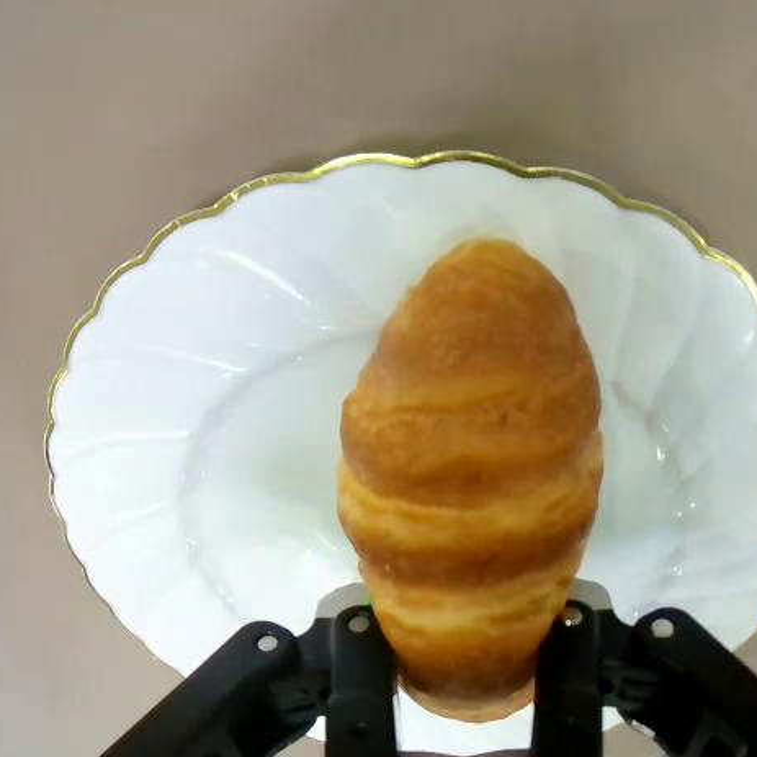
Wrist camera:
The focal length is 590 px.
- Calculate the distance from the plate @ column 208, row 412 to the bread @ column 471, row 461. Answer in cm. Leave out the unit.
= 7.3
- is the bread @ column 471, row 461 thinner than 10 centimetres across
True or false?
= true
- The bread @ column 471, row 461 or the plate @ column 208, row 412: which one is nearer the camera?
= bread
